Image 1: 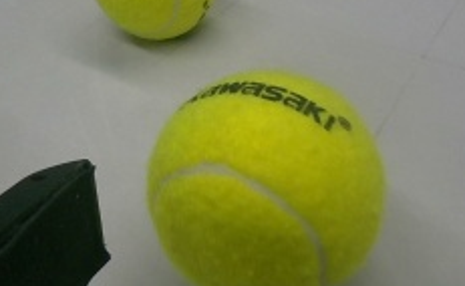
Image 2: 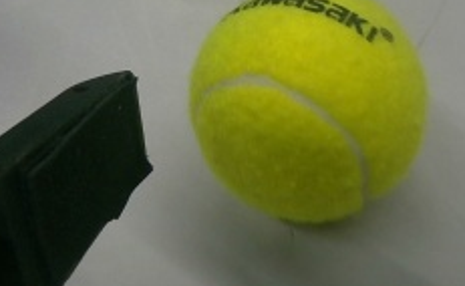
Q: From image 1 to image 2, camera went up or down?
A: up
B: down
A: B
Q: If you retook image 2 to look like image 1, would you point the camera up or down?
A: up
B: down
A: A
